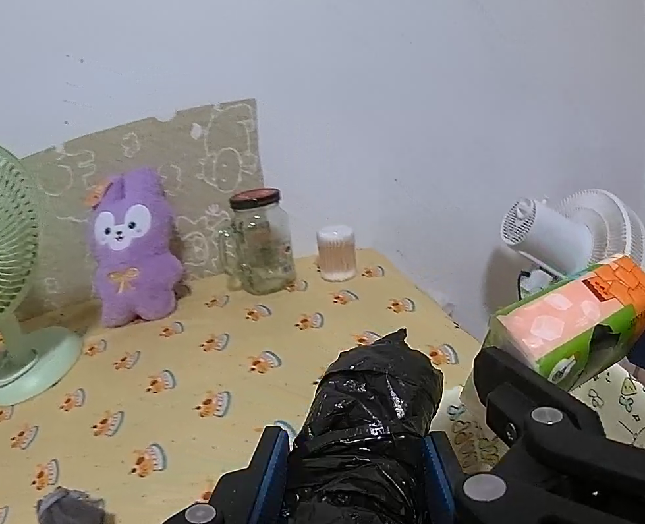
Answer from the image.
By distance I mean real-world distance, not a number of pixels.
line length the spot at pixel column 568, row 138 to the spot at pixel column 603, row 130:
13.8 cm.
the spot at pixel column 367, row 180 z-depth:
68.9 cm.
the spot at pixel column 603, row 130 camera depth:
77.5 cm.
nearest pick (the spot at pixel column 493, row 122, the spot at pixel column 177, row 43):
The spot at pixel column 177, row 43.
the spot at pixel column 570, row 246 depth estimate:
60.9 cm.
front-most of the spot at pixel column 568, row 138, the spot at pixel column 112, row 484:
The spot at pixel column 112, row 484.
